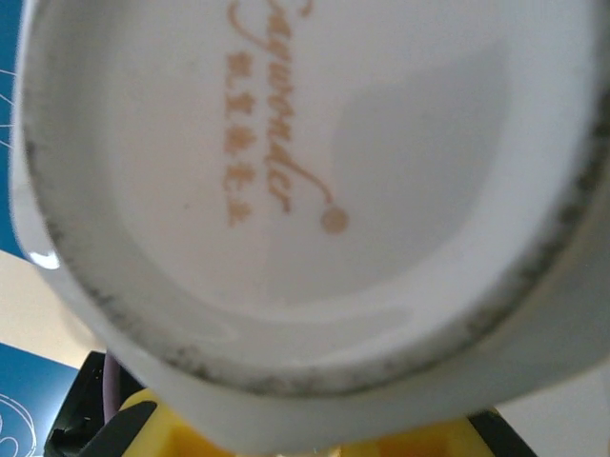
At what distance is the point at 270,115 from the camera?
6.5 cm

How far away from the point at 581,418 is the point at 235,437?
39.2cm

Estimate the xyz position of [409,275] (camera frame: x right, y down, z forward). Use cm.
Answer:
(1.8, 0.8, 6.3)

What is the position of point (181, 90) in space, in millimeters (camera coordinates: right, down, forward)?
(-22, -25, 67)

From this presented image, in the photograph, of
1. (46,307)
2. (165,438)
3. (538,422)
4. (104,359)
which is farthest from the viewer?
(46,307)

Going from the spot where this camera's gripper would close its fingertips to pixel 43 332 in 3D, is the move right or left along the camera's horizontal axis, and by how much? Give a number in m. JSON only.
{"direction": "left", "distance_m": 0.391}

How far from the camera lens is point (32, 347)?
0.552m

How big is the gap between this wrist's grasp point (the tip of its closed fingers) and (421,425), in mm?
40

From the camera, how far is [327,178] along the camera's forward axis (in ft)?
0.210

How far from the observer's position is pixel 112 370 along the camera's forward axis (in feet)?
0.711

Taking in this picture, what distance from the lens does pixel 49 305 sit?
0.555 m

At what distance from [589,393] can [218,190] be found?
0.407 meters

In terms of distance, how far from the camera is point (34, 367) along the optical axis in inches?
21.80

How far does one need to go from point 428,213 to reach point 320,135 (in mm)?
23

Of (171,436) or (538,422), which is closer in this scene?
(171,436)

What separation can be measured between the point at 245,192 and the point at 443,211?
3.4cm

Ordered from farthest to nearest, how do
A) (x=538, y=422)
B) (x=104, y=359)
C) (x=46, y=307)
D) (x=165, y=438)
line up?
(x=46, y=307), (x=538, y=422), (x=104, y=359), (x=165, y=438)

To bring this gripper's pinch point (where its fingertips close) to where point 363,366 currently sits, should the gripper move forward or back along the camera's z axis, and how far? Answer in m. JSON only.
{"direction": "back", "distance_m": 0.035}

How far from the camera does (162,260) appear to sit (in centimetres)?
6.9

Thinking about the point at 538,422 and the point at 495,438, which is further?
the point at 538,422

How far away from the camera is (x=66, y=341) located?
22.23 inches

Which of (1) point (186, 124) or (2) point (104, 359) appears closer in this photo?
(1) point (186, 124)

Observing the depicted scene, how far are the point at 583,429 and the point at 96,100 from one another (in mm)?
426

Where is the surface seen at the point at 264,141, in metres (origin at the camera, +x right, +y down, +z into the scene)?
(-0.007, -0.015, 0.065)

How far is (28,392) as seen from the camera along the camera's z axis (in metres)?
0.553

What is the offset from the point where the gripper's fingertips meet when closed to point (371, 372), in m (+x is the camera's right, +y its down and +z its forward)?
(0.009, -0.011, -0.035)

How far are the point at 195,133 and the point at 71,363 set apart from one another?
642 mm
